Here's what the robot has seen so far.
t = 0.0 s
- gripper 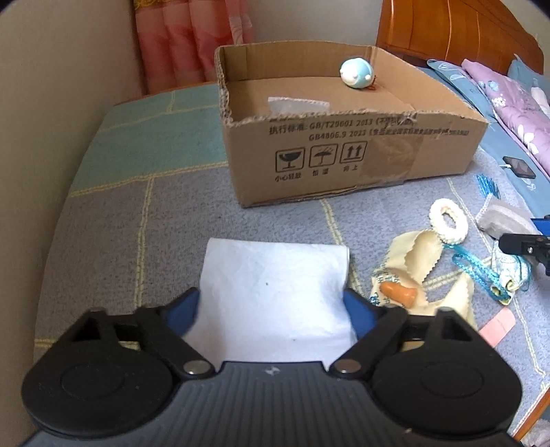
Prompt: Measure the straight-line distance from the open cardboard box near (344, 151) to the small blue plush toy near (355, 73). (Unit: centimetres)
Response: ~21 cm

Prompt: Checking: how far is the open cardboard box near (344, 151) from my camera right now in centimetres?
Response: ~17 cm

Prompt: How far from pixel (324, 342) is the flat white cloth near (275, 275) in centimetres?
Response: ~5 cm

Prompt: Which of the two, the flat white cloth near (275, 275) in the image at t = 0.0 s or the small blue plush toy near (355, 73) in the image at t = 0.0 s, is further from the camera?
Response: The small blue plush toy

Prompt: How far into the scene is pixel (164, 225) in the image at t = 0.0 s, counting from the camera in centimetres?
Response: ~19 cm

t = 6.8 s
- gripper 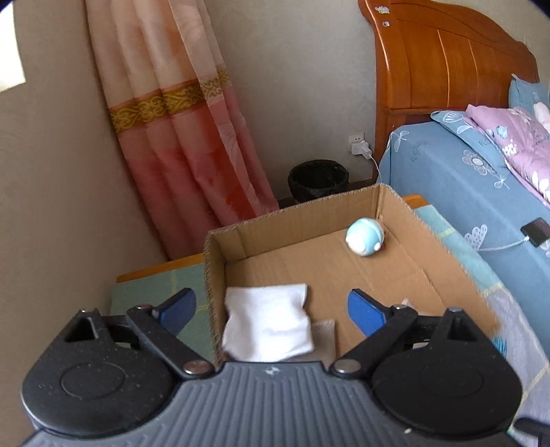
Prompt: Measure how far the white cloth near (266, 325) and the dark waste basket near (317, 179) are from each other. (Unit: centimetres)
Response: ~98 cm

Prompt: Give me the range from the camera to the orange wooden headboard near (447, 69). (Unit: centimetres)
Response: ~78 cm

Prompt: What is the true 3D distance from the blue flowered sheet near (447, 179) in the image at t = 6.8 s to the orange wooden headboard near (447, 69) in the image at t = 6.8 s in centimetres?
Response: ~62 cm

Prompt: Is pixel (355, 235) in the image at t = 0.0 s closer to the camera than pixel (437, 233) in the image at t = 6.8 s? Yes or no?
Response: Yes

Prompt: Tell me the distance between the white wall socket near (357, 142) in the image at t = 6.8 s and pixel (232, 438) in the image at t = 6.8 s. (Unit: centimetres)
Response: ~127 cm

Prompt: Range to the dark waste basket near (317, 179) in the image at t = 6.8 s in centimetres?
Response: ~115 cm

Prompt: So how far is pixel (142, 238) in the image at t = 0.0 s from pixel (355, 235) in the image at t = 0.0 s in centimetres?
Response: ~17 cm

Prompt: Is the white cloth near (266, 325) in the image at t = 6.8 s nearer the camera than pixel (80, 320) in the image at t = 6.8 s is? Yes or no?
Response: No

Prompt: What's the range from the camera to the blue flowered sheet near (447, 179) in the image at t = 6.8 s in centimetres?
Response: ~68 cm

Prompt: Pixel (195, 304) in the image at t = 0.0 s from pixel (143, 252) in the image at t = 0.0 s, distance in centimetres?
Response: ~8 cm

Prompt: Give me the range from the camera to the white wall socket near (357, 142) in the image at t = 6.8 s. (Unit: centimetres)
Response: ~114 cm

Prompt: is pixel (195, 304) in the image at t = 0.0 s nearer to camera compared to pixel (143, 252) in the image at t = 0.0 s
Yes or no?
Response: Yes

